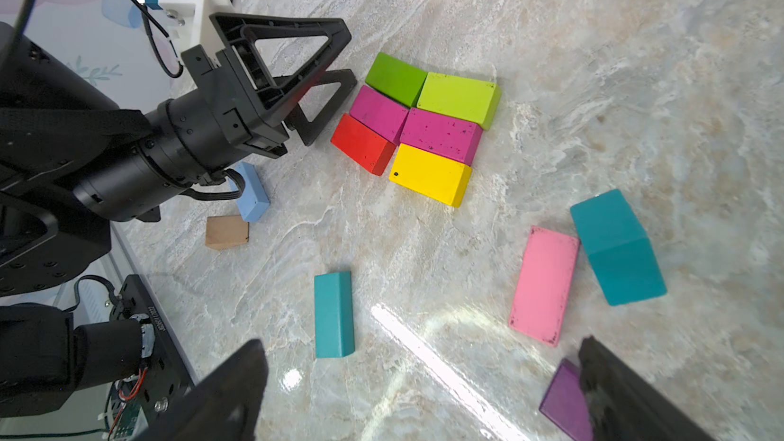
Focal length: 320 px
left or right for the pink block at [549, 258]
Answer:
The lateral correction needed for the pink block at [549, 258] is to the right.
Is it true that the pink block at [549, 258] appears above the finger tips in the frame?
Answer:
Yes.
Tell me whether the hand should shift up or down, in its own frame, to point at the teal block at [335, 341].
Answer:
In the gripper frame, pointing straight at the teal block at [335, 341] requires the gripper to move down.
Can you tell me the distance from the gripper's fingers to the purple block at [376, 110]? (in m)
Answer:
The gap from the gripper tips to the purple block at [376, 110] is around 0.22 meters.
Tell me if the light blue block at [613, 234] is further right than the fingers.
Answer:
Yes.
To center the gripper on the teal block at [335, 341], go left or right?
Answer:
With the gripper as reference, the teal block at [335, 341] sits to the left.
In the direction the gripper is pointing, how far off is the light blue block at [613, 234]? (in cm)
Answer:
To be level with the light blue block at [613, 234], the gripper must still advance 8 centimeters.
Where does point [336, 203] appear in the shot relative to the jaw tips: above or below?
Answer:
Point [336, 203] appears above the jaw tips in the shot.
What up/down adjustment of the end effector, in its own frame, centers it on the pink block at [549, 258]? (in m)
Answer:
The up/down move of the end effector in its own frame that lines it up with the pink block at [549, 258] is 0.04 meters down.
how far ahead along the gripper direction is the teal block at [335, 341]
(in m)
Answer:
The remaining forward travel before the fingers are even with the teal block at [335, 341] is 0.11 meters.
